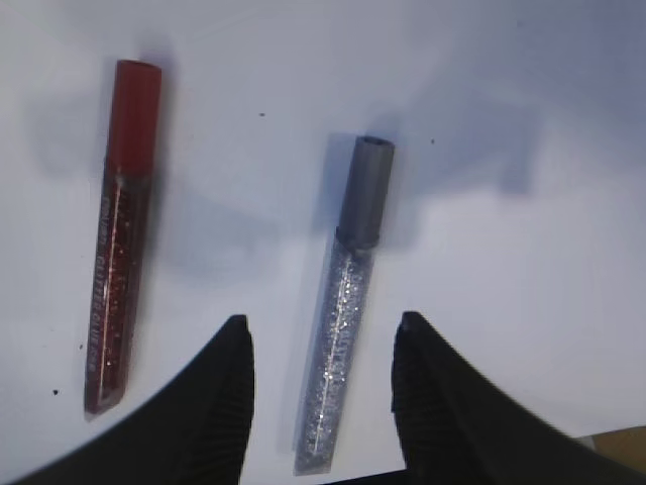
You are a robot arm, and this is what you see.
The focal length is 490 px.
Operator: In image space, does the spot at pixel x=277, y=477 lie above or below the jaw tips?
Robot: Below.
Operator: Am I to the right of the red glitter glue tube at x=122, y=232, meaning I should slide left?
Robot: Yes.
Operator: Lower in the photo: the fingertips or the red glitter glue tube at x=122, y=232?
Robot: The fingertips.
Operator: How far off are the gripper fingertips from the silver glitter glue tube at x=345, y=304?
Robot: 4.0 cm.
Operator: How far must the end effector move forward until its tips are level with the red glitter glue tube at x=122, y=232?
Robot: 4.6 cm.
